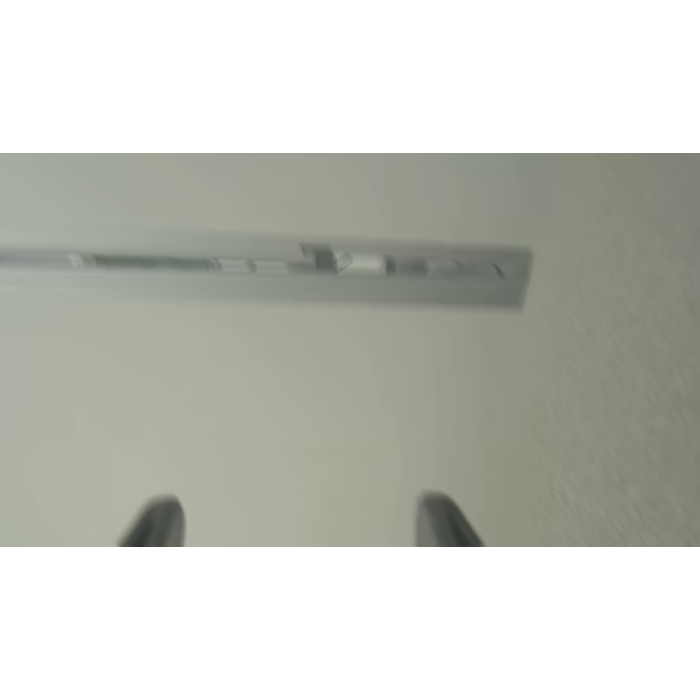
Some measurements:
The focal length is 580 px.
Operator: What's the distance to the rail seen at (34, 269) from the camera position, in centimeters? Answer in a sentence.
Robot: The camera is 66.0 centimeters from the rail seen at (34, 269).
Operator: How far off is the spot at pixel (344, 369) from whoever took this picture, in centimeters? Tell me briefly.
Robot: Roughly 71.8 centimeters.
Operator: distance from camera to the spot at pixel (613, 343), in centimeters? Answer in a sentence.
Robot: I'd say 24.0 centimeters.
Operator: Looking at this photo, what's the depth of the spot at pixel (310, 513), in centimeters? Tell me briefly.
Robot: 77.6 centimeters.
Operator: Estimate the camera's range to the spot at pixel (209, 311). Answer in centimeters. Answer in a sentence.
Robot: It's about 68.7 centimeters away.
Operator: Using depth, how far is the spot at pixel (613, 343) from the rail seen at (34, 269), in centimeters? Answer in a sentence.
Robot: It's about 63.3 centimeters.
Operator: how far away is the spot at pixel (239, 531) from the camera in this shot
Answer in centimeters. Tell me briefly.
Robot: Roughly 77.9 centimeters from the viewpoint.
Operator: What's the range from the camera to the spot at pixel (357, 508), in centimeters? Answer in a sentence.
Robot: I'd say 77.8 centimeters.
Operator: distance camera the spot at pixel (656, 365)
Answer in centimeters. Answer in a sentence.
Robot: I'd estimate 21.0 centimeters.
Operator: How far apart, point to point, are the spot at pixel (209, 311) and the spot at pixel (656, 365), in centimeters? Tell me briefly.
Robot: About 55.0 centimeters, straight-line.
